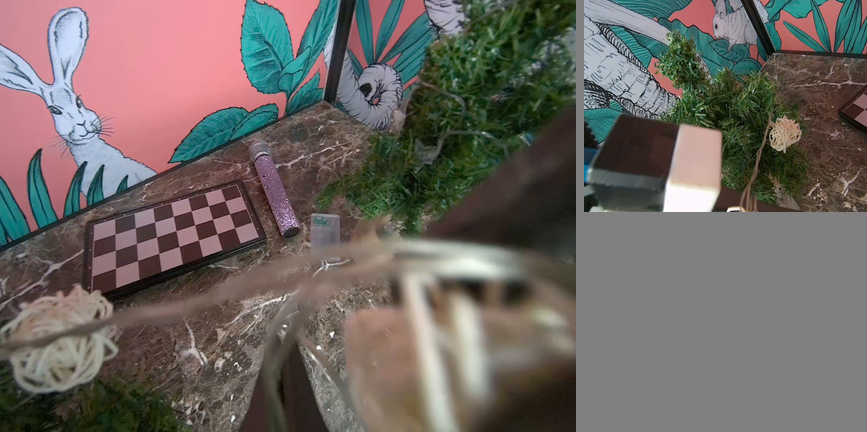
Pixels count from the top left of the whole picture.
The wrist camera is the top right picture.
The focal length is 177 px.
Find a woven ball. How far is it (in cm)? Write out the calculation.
Location: (785, 132)
Edges: (770, 144), (795, 121)
Size in pixels = √((795 − 770)² + (144 − 121)²) = 34 px
True size ≈ 3.7 cm
Depth = focal length × true size / size in pixels = 177 × 3.7 / 34 = 19.3 cm
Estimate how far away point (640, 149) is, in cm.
6.6
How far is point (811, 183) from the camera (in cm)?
42.5
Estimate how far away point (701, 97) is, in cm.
23.7
